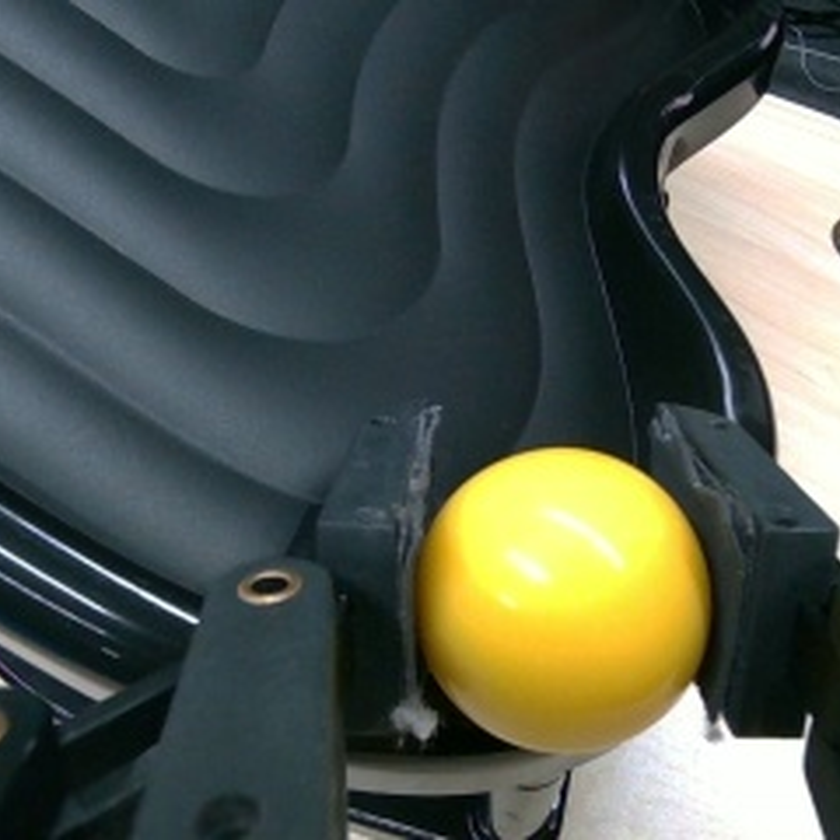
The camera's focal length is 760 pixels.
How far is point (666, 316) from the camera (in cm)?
12.3
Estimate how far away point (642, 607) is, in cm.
7.2
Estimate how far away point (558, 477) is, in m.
0.079
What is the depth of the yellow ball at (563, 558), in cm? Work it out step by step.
Real size ≈ 3.0 cm
Edge pixels: (563, 449), (563, 750)
Size in the image = 750 − 449 = 301 px
Depth = focal length × real size / size in the image = 760 × 3.0 / 301 = 7.6 cm
